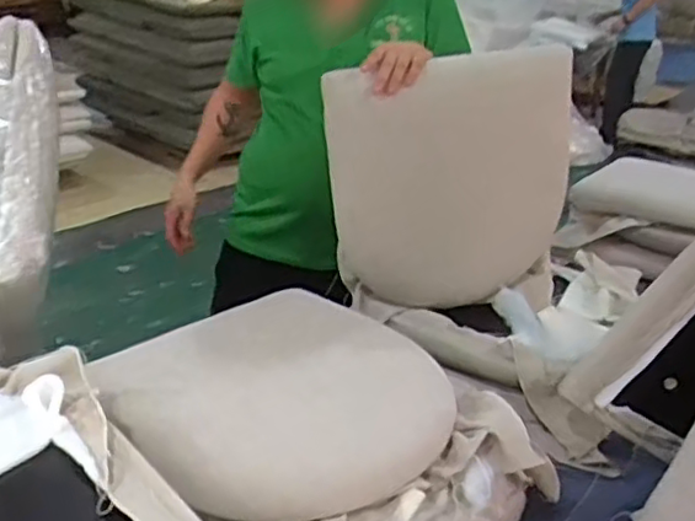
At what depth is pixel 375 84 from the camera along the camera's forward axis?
1.27 m

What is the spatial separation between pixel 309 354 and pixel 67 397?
34.7cm

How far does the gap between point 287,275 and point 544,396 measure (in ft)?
1.98

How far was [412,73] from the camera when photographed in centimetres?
127.8

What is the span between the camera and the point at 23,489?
0.77 meters

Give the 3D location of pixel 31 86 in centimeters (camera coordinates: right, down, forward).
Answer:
(-45.2, -24.9, 112.6)

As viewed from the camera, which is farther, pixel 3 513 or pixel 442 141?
pixel 442 141

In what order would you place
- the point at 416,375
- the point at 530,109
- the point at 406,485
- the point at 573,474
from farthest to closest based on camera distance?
1. the point at 530,109
2. the point at 573,474
3. the point at 416,375
4. the point at 406,485

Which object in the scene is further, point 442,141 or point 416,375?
point 442,141

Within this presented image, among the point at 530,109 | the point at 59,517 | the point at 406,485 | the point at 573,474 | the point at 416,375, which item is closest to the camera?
the point at 59,517

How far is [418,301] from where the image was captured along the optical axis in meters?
1.54

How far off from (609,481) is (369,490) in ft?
1.66

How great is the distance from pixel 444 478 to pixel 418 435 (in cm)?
6.5

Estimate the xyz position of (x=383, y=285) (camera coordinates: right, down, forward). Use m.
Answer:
(0.071, 0.050, 1.524)

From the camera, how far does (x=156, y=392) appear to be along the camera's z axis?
1.01m

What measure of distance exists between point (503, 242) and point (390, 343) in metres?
0.44

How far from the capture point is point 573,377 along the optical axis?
1.19 m

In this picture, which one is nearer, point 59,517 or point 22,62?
point 59,517

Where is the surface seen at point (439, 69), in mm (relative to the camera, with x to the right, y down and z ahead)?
(161, -334, 1334)

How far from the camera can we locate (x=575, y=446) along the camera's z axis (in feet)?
4.19

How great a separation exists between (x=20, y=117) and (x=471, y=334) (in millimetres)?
798

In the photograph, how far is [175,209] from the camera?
1.65 meters

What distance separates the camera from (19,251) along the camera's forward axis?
3.425 feet
